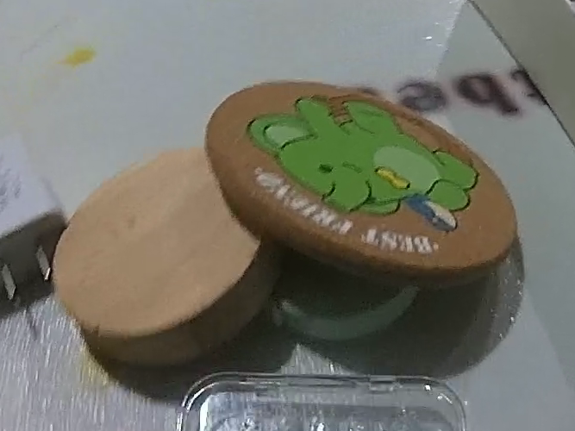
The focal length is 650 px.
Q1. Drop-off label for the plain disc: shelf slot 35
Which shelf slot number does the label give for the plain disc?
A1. The label gives shelf slot 35.

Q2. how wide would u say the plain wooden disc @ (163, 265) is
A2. About 5.1 centimeters

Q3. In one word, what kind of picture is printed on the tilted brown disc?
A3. Cartoon

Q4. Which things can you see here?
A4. I can see two round discs, a charger plug with metal prongs, a clear plastic case and a pale surface with some lettering on it.

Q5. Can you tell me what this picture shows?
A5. A brown disc with a printed design leans on a plain wooden disc, with a plug and a clear plastic case close by on a pale surface.

